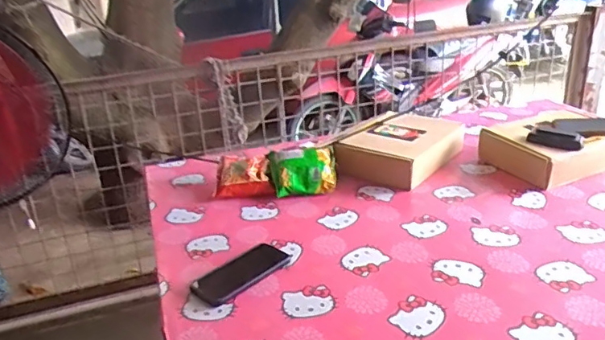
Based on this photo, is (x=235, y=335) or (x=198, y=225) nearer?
(x=235, y=335)

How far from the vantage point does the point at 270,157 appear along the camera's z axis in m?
1.204

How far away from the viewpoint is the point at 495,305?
0.787 meters

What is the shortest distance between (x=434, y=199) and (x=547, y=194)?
0.746ft

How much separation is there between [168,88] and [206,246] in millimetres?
587

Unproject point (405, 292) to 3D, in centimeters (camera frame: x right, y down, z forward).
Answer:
(15.7, 18.9, 82.6)

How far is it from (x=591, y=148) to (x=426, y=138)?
0.340 m

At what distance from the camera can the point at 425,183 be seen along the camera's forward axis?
1.169 m

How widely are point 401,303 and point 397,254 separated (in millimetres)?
139

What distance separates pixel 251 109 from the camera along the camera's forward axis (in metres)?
1.464

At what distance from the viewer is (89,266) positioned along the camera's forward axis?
1.818 meters

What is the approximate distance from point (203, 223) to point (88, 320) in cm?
66.0

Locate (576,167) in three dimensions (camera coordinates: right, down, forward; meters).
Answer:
(0.569, -0.005, 1.116)

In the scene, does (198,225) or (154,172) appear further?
(154,172)

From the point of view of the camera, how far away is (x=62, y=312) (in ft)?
4.918

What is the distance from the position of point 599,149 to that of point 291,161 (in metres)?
0.657

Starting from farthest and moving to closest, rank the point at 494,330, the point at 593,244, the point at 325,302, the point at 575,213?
the point at 575,213
the point at 593,244
the point at 325,302
the point at 494,330

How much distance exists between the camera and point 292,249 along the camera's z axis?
3.146 ft

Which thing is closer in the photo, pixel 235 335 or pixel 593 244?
pixel 235 335

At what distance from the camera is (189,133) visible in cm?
142.4

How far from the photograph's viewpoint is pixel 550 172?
1.090m

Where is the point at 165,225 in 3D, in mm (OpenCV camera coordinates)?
(-279, 113, 1094)

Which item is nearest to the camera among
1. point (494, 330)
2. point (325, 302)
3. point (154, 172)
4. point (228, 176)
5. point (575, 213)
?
point (494, 330)
